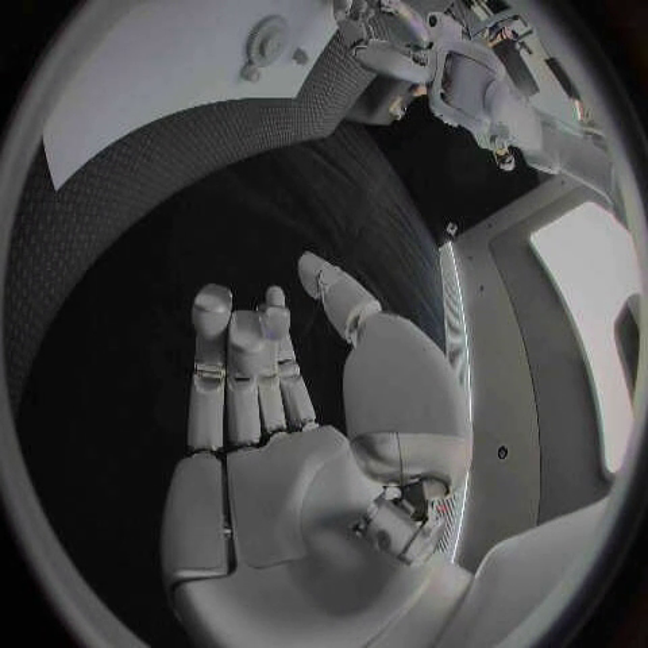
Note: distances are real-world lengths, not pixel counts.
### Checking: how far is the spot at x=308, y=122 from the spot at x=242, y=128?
Best guess: 25.4 cm.

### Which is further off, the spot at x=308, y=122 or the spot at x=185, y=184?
I'd go with the spot at x=308, y=122.

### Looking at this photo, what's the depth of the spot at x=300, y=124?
Roughly 35.9 cm.

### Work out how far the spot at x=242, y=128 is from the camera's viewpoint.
The camera is 22.0 cm from the spot at x=242, y=128.

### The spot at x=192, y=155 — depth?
Around 17.5 cm.

